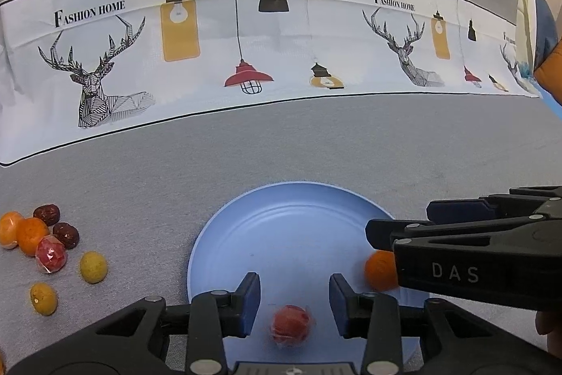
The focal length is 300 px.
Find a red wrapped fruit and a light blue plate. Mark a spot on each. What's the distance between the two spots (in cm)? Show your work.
Red wrapped fruit: pixel (291, 327), depth ≈ 19.8 cm
Light blue plate: pixel (289, 228), depth ≈ 28.4 cm
Offset across the image ≈ 6.4 cm
Depth offset = 28.4 - 19.8 = 8.6 cm
Total distance = √(offset across the image² + depth offset²) = √(6.4² + 8.6²) = 10.7 cm
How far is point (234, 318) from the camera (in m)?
0.099
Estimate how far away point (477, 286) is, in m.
0.090
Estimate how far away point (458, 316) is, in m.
0.080
